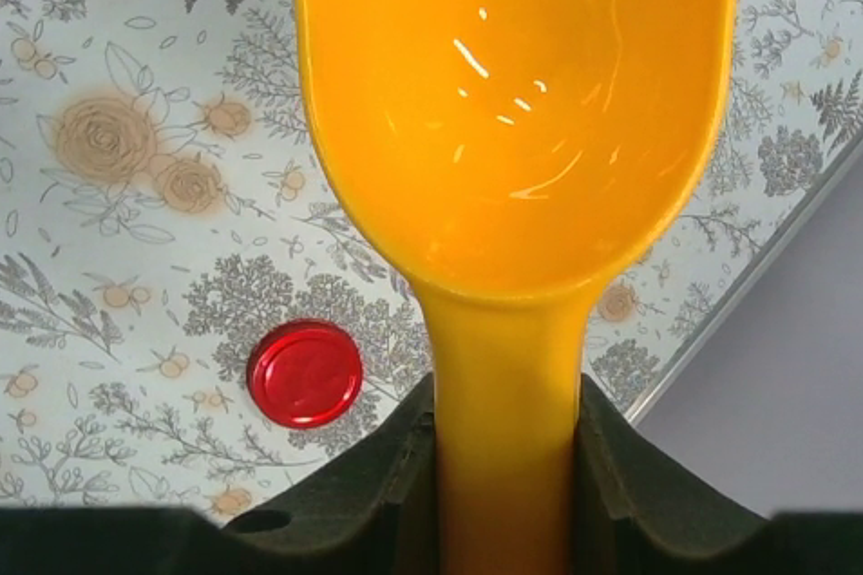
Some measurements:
Q1. need width of the lid near column 304, row 371
I need it in cm.
A1. My estimate is 6.1 centimetres.

Q2. the depth at the lid near column 304, row 371? I need it in cm.
A2. Looks like 40.0 centimetres.

Q3. I want to know how far the lid near column 304, row 371 is from the scoop near column 518, row 17. I need it in cm.
A3. It comes to 33.0 centimetres.

